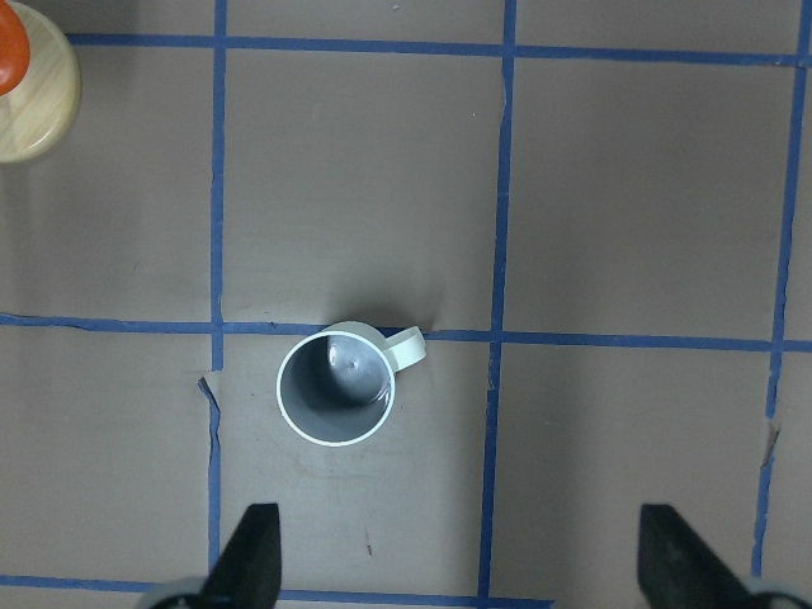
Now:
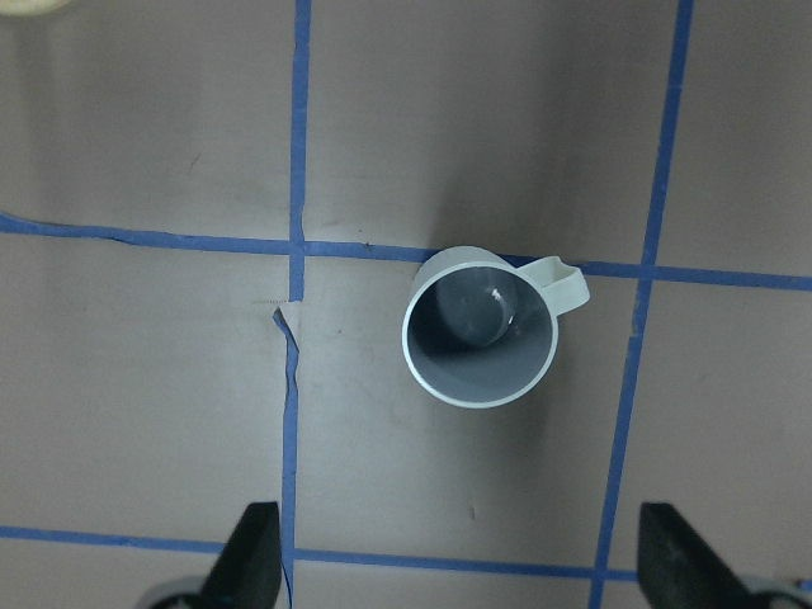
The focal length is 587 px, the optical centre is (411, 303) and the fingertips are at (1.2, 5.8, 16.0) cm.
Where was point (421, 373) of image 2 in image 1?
[295, 420]
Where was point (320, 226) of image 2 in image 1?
[234, 310]
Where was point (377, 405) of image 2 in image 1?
[285, 456]
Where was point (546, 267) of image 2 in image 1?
[405, 334]
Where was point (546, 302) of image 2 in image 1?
[386, 360]
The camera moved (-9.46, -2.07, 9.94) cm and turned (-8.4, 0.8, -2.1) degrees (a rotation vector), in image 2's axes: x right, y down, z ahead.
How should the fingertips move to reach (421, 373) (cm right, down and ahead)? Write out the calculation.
Same point in image 1: (295, 420)
Lens distortion: small
Without the rotation = (295, 420) rotated by (8.4, -0.8, 2.1) degrees = (286, 328)
Parallax in x = 286 - 421 = -135 px
Pixels from centre = 286 - 411 = -125 px
Depth = (focal length * move right - pixels from centre * move ahead) / parallax = (587 * (-9.46) - (-125) * 9.94) / (-135) = (-5553.02 - (-1242.5)) / (-135) = -4310.52 / (-135) = 31.9 cm
Right of the camera = (x - centre x) * depth / focal length = (421 - 411) * 31.9 / 587 = 0.5 cm
Down from the camera = (y - centre y) * depth / focal length = (373 - 303) * 31.9 / 587 = 3.8 cm
Offset = (right, down, depth) - fingertips = (0.5, 3.8, 31.9) - (1.2, 5.8, 16.0) = (-0.7, -2.0, 15.9) cm
Between the fingers? no
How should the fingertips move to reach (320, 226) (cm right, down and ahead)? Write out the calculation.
Same point in image 1: (234, 310)
Lens distortion: small
Without the rotation = (234, 310) rotated by (8.4, -0.8, 2.1) degrees = (225, 217)
Parallax in x = 225 - 320 = -95 px
Pixels from centre = 225 - 411 = -186 px
Depth = (focal length * move right - pixels from centre * move ahead) / parallax = (587 * (-9.46) - (-186) * 9.94) / (-95) = (-5553.02 - (-1848.84)) / (-95) = -3704.18 / (-95) = 39.0 cm
Right of the camera = (x - centre x) * depth / focal length = (320 - 411) * 39.0 / 587 = -6.0 cm
Down from the camera = (y - centre y) * depth / focal length = (226 - 303) * 39.0 / 587 = -5.1 cm
Offset = (right, down, depth) - fingertips = (-6.0, -5.1, 39.0) - (1.2, 5.8, 16.0) = (-7.2, -10.9, 23.0) cm
Between the fingers? no
